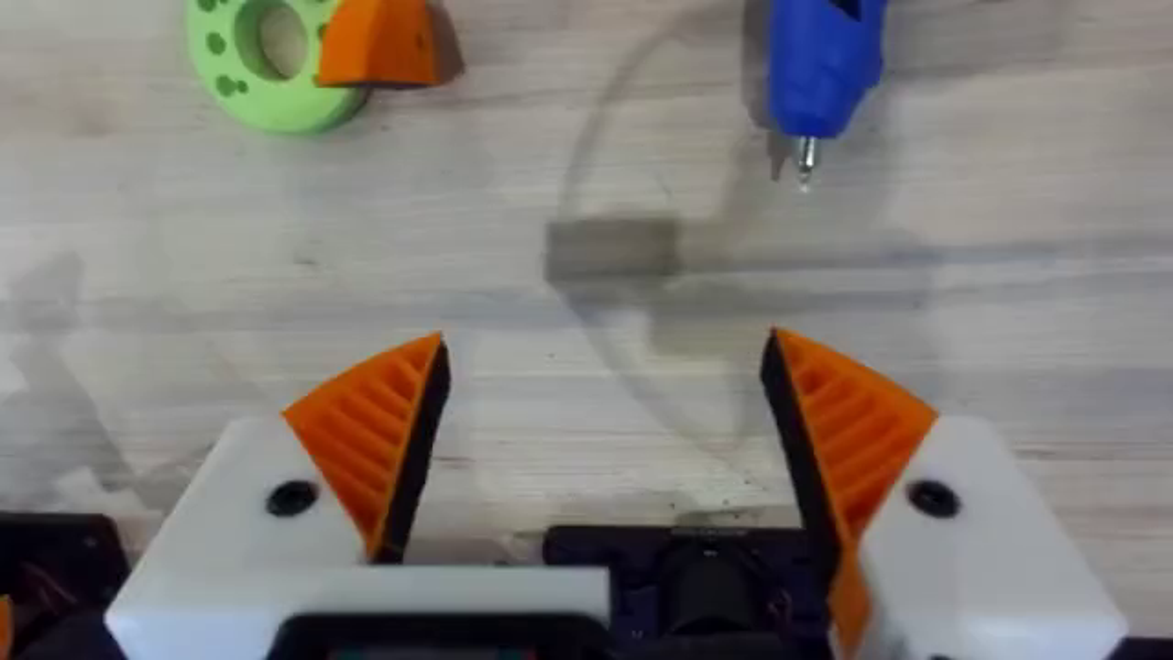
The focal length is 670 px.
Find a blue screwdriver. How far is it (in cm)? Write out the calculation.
Position in the image: (820, 66)
Edge pixels: (764, 92), (865, 95)
Size in the image = sqrt((865 - 764)^2 + (95 - 92)^2) = 101 px
Real size: about 4.1 cm
Depth = focal length * real size / size in the image = 670 * 4.1 / 101 = 27.2 cm
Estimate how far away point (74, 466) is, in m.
0.440
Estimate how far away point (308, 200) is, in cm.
36.3
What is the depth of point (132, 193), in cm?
37.4
